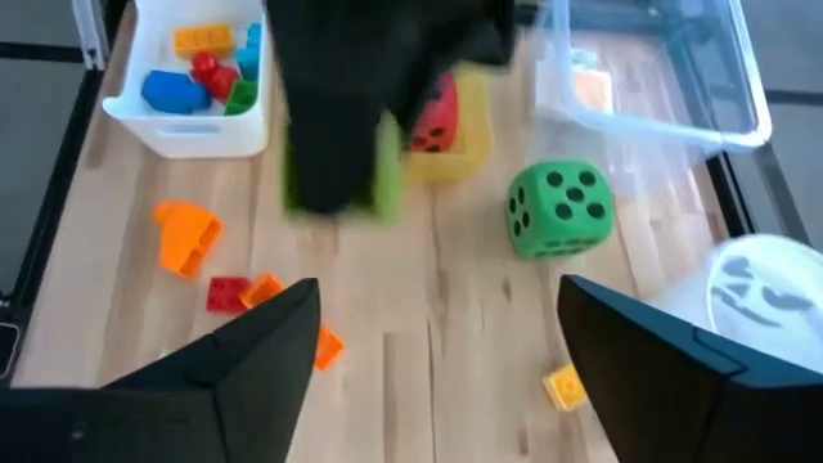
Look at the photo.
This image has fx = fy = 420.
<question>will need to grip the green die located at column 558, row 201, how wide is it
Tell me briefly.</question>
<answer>99 millimeters, roughly.</answer>
